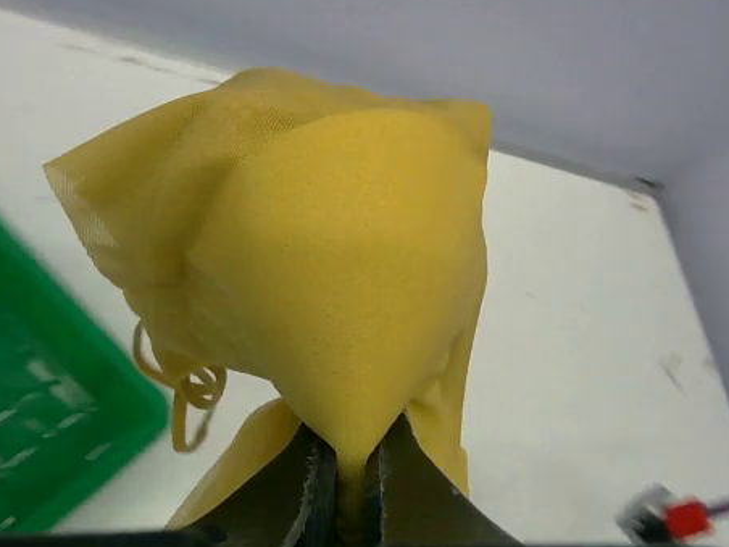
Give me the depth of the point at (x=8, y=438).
Around 368 millimetres

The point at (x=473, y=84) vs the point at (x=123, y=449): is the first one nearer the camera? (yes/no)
No

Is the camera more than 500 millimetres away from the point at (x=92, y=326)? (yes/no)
No

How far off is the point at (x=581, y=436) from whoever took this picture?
Around 577 millimetres

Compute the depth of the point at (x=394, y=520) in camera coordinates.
Around 77 millimetres

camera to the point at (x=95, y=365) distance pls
Around 368 millimetres

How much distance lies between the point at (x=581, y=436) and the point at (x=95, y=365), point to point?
Around 428 millimetres

